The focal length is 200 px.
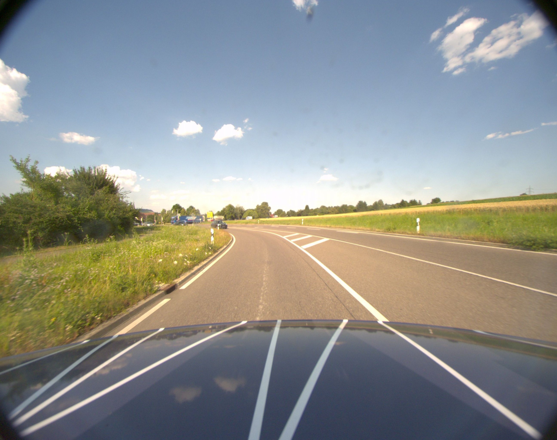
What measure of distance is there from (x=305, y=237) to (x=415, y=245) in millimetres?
7940

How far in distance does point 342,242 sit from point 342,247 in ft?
5.86

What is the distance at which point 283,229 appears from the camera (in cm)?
2716

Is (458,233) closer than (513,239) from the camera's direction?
No

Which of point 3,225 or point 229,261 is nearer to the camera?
point 229,261

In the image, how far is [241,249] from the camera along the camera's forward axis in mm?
11433

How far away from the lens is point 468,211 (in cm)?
1885

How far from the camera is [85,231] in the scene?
13.0 meters

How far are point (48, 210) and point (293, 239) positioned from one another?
47.8 ft

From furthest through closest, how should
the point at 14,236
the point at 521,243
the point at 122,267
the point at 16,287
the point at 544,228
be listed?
the point at 14,236 → the point at 544,228 → the point at 521,243 → the point at 122,267 → the point at 16,287

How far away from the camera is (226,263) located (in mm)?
7804

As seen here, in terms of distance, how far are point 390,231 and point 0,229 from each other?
21.9 m

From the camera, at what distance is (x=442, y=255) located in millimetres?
7126

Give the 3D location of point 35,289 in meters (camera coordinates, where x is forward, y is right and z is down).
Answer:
(3.51, -4.39, 1.21)

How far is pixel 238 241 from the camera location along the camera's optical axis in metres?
15.3

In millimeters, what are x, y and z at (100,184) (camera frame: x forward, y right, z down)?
(26538, -24260, -5174)

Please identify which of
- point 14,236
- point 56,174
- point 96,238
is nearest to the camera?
point 14,236

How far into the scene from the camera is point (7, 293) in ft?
10.2

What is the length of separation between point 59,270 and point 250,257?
18.8ft

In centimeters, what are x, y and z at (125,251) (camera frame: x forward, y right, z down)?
(834, -658, 125)

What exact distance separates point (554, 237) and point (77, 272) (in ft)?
52.5

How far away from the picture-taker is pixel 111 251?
7738mm
